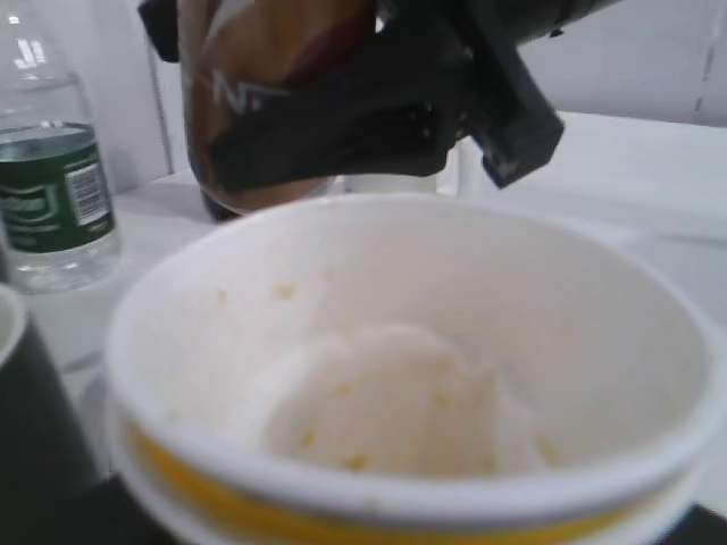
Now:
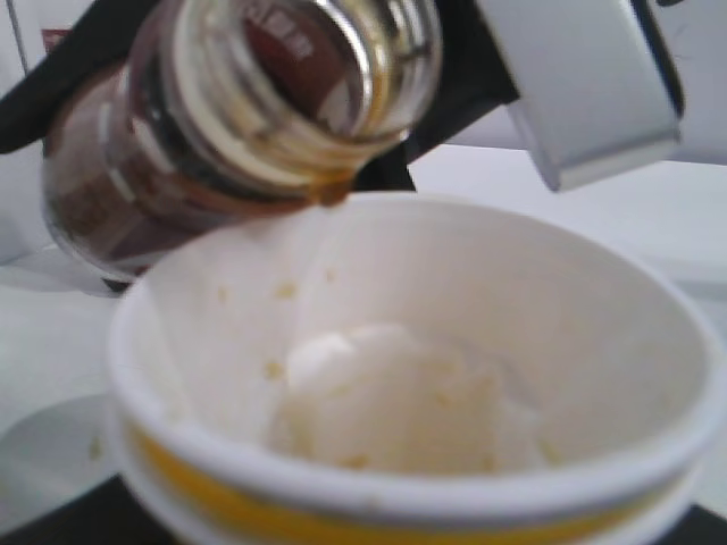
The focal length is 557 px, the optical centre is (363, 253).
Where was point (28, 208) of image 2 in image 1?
[140, 144]
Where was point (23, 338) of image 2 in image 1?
[143, 250]
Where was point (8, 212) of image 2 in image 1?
[124, 146]
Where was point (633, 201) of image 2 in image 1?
[699, 165]
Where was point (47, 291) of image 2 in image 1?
[158, 215]
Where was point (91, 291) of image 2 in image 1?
[195, 217]
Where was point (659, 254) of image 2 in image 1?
[718, 213]
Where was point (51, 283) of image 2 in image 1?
[161, 209]
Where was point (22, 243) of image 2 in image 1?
[133, 175]
